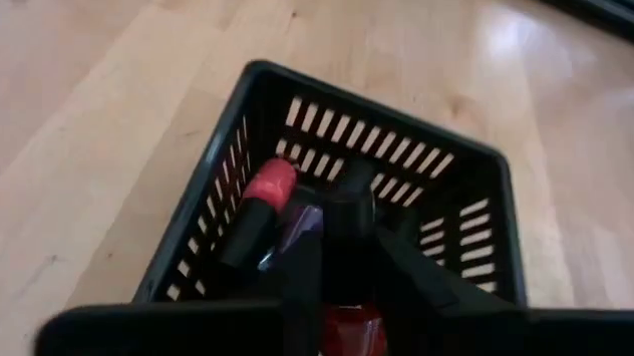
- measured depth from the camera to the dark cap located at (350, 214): 9 centimeters
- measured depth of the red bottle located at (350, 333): 9 centimeters
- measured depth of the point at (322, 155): 15 centimeters
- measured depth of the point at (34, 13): 17 centimeters
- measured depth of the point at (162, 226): 14 centimeters
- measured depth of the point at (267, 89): 12 centimeters
